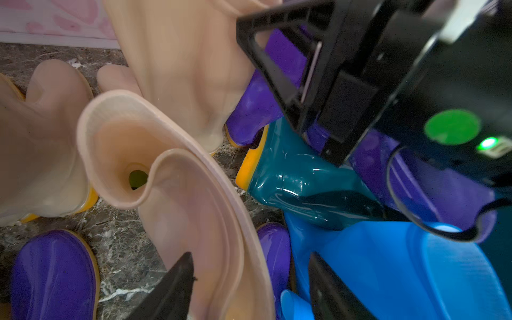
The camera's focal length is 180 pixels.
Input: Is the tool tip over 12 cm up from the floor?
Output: Yes
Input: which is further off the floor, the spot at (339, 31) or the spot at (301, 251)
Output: spot at (339, 31)
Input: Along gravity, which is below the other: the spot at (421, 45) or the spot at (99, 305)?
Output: spot at (99, 305)
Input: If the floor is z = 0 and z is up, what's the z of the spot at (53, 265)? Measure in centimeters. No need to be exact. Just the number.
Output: 5
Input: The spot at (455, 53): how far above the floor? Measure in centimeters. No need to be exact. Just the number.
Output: 33
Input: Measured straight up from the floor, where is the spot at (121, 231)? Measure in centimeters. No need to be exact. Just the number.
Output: 0
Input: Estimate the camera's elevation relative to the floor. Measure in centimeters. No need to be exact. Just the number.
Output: 36
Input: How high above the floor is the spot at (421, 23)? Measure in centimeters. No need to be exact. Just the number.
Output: 33
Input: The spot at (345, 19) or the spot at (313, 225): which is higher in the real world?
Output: spot at (345, 19)
